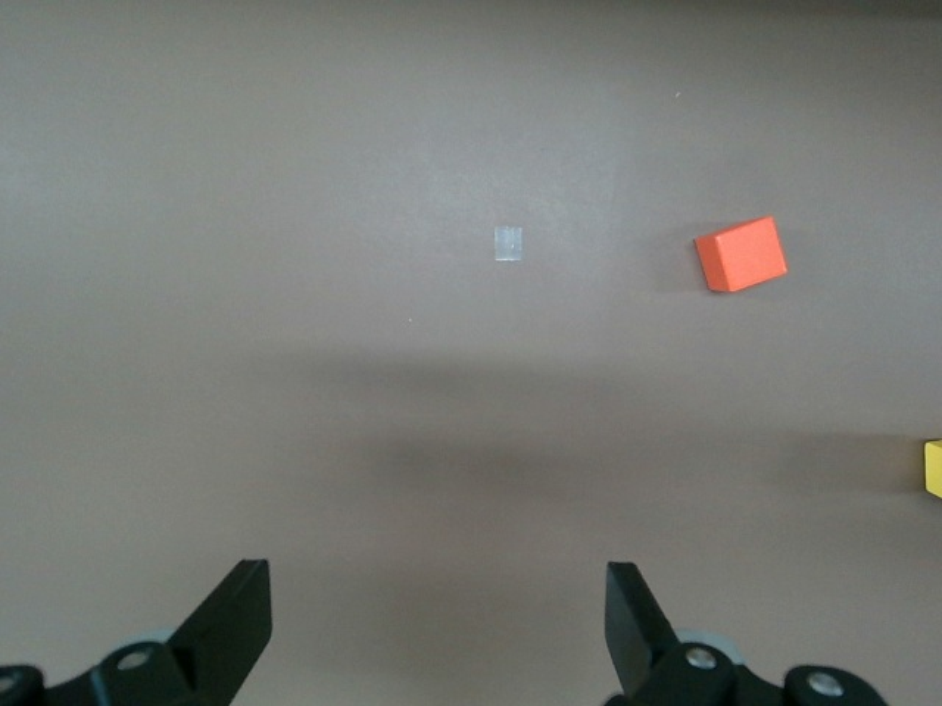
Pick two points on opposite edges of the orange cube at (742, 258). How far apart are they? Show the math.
True size ≈ 5.0 cm
Edges: (733, 227), (750, 285)
Apparent size = sqrt((750 - 733)^2 + (285 - 227)^2) = 60 px
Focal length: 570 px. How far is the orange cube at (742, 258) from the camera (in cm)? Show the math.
Distance = focal length * true size / apparent size = 570 * 5.0 / 60 = 47.5 cm
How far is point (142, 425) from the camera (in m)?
0.55
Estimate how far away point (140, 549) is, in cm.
57.1
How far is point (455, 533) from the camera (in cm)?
56.0
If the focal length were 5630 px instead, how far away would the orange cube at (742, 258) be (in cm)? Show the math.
Distance = focal length * true size / apparent size = 5630 * 5.0 / 60 = 469.2 cm
